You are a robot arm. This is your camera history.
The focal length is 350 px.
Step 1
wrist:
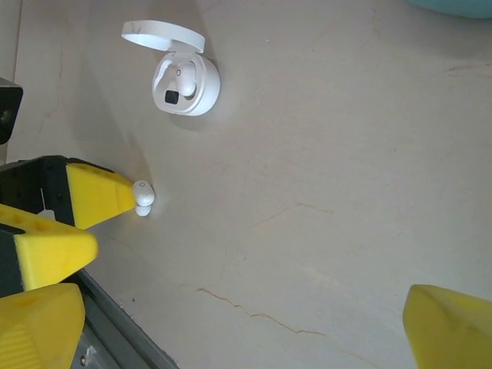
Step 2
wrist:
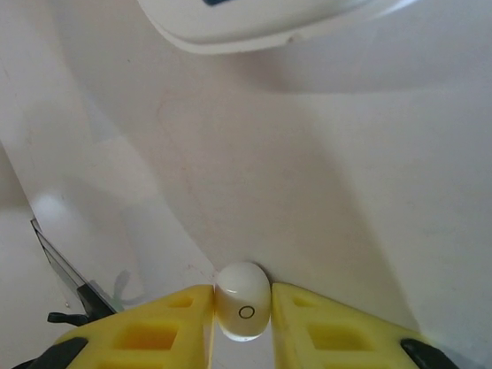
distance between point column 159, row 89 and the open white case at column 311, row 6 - 7.0 centimeters
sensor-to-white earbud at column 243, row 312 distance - 8.8 centimeters
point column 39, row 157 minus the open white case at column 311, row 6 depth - 23.3 centimeters
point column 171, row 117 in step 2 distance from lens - 9.8 centimeters
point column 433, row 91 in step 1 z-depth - 14.1 centimeters
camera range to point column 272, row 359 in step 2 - 11.2 centimeters
